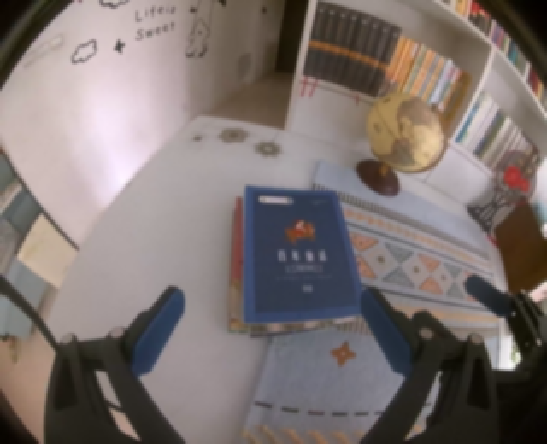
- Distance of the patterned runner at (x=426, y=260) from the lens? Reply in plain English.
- The patterned runner at (x=426, y=260) sits 385 mm from the camera.
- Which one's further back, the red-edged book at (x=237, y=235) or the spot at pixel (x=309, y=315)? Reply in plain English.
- Of the red-edged book at (x=237, y=235) and the spot at pixel (x=309, y=315), the one sitting further away is the red-edged book at (x=237, y=235).
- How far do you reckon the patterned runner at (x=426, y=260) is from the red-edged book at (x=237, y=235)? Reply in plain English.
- The distance of the patterned runner at (x=426, y=260) from the red-edged book at (x=237, y=235) is about 423 mm.
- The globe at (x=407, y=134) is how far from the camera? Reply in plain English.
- The globe at (x=407, y=134) lies at roughly 324 mm from the camera.
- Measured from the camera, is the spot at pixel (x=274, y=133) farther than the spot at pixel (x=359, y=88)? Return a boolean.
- True
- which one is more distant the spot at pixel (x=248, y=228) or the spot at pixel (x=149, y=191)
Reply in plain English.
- Of the spot at pixel (x=248, y=228) and the spot at pixel (x=149, y=191), the one farther from the camera is the spot at pixel (x=149, y=191).
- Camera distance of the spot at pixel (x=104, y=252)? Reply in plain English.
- The distance from the camera to the spot at pixel (x=104, y=252) is 316 mm.
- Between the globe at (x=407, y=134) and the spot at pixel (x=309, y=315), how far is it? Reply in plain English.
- The real-world distance between the spot at pixel (x=309, y=315) and the globe at (x=407, y=134) is approximately 379 mm.
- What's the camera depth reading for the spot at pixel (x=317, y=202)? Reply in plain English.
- The spot at pixel (x=317, y=202) lies at roughly 358 mm from the camera.
